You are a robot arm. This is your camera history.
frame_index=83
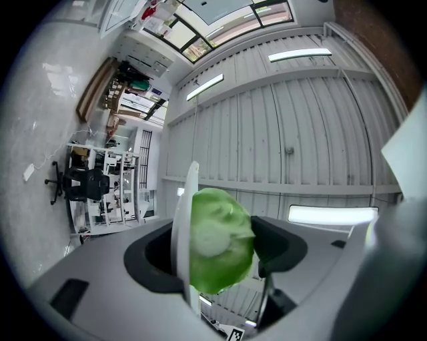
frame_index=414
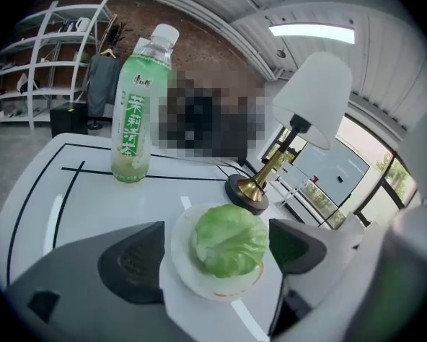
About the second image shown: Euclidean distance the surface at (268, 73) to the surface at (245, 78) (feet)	2.0
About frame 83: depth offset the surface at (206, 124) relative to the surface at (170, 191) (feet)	-2.4
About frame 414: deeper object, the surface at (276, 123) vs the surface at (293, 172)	surface at (276, 123)
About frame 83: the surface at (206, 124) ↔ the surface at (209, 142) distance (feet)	1.3
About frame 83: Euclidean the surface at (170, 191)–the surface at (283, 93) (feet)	11.0
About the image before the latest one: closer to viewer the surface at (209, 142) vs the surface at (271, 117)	surface at (271, 117)
